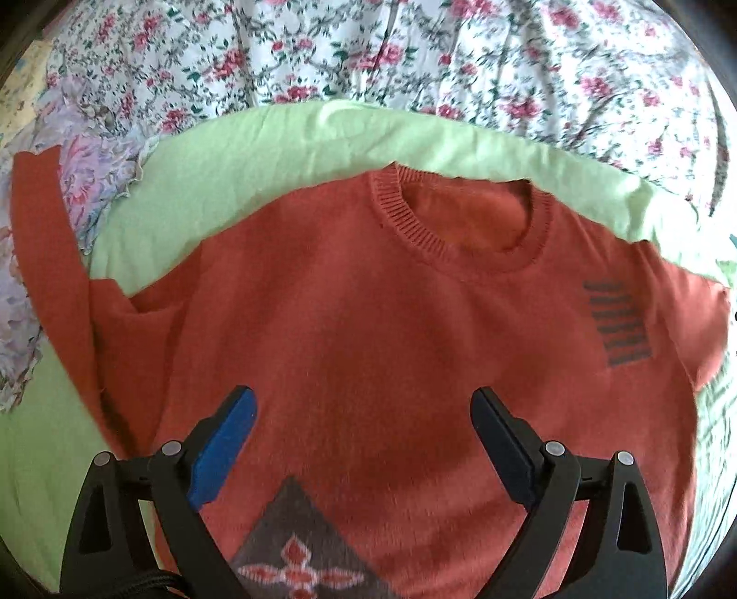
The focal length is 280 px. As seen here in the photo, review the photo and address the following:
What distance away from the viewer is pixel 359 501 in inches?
5.00

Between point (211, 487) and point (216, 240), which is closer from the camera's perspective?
point (211, 487)

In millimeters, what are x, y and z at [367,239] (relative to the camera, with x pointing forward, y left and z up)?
(206, -3, 51)

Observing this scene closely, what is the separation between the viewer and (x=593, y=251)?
22.2cm

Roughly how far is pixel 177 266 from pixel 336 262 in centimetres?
13.3

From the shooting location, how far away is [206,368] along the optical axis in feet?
0.507

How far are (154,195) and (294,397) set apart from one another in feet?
0.938

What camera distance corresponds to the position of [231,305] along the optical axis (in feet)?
0.573

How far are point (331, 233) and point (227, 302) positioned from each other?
8.9cm

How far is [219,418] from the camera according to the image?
8.1cm

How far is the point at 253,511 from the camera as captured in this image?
12.3 centimetres

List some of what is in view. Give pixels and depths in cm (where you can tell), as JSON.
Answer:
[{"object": "ribbed round collar", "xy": [406, 217], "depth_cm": 21.6}, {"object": "white floral bedspread", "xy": [415, 55]}, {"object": "orange-red knitted sweater", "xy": [369, 314], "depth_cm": 18.1}, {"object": "light green sheet", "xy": [221, 184], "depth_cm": 23.2}, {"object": "purple floral fabric", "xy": [83, 175]}]

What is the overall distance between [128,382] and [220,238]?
134mm

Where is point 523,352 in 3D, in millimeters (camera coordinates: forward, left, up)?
(173, -111, -30)

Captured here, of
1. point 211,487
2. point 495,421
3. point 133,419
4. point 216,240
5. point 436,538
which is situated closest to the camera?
point 211,487

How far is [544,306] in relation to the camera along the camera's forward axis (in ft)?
0.640

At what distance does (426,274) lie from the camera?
20.0 cm

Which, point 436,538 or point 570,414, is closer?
point 436,538
